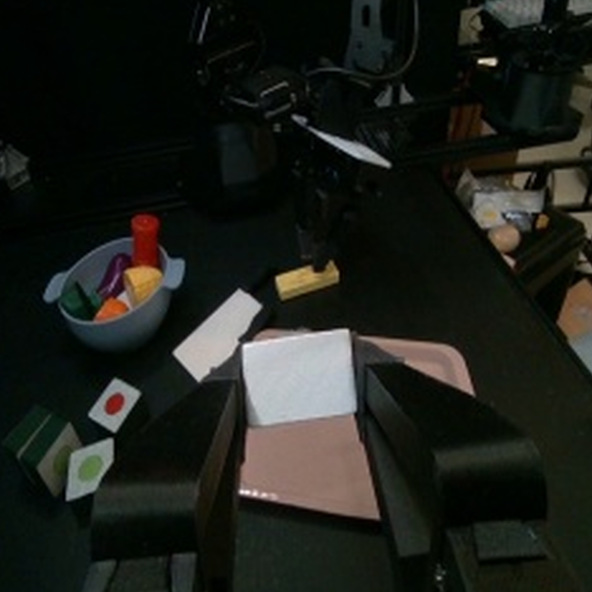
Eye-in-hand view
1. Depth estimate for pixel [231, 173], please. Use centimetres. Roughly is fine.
about 63 cm
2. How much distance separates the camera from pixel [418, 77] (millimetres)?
about 799 mm
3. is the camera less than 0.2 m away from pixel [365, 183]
no
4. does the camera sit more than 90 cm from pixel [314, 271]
no
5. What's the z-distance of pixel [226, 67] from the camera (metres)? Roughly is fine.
about 0.45 m
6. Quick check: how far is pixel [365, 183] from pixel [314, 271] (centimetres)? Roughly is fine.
about 13 cm
